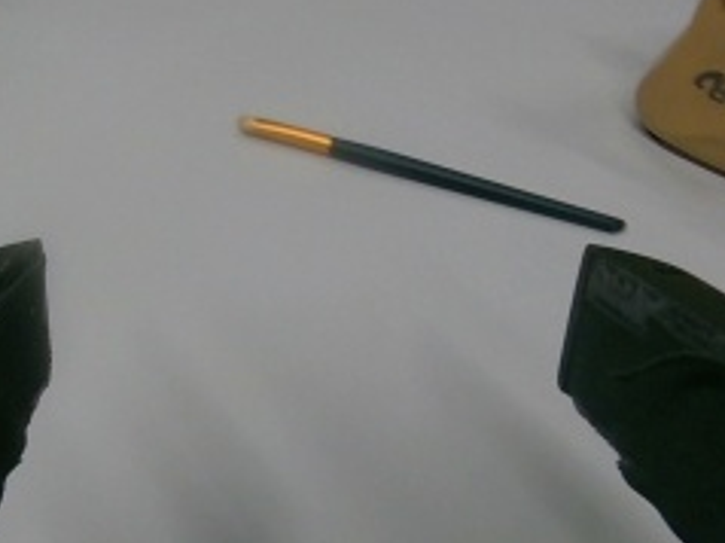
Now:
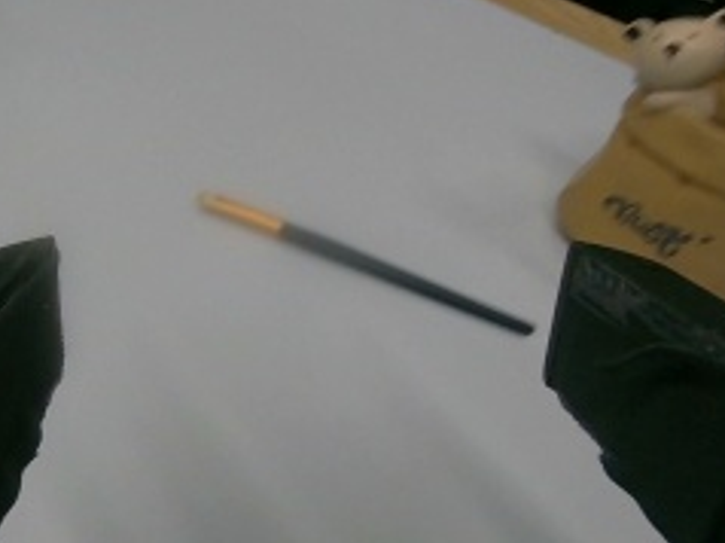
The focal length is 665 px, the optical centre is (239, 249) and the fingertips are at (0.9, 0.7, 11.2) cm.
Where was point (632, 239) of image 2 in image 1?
out of view
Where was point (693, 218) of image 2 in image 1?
out of view
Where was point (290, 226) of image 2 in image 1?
[340, 142]
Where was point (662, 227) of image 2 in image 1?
out of view
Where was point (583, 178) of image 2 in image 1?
[668, 58]
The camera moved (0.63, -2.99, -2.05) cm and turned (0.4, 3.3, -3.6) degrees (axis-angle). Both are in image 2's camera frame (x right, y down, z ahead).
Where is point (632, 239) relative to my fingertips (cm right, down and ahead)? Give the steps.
In image 1: out of view, so can't triangulate
Depth ≈ 26.2 cm
Right of the camera = (x - centre x) · depth / focal length = (632 - 239) · 26.2 / 665 = 15.5 cm
Down from the camera = (y - centre y) · depth / focal length = (239 - 249) · 26.2 / 665 = -0.4 cm
Offset = (right, down, depth) - fingertips = (15.5, -0.4, 26.2) - (0.9, 0.7, 11.2) = (14.6, -1.1, 15.0) cm
Would the fingertips close on that exact spot? no
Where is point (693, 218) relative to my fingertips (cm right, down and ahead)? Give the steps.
In image 1: out of view, so can't triangulate
Depth ≈ 24.1 cm
Right of the camera = (x - centre x) · depth / focal length = (693 - 239) · 24.1 / 665 = 16.5 cm
Down from the camera = (y - centre y) · depth / focal length = (218 - 249) · 24.1 / 665 = -1.1 cm
Offset = (right, down, depth) - fingertips = (16.5, -1.1, 24.1) - (0.9, 0.7, 11.2) = (15.6, -1.8, 12.9) cm
Would the fingertips close on that exact spot? no
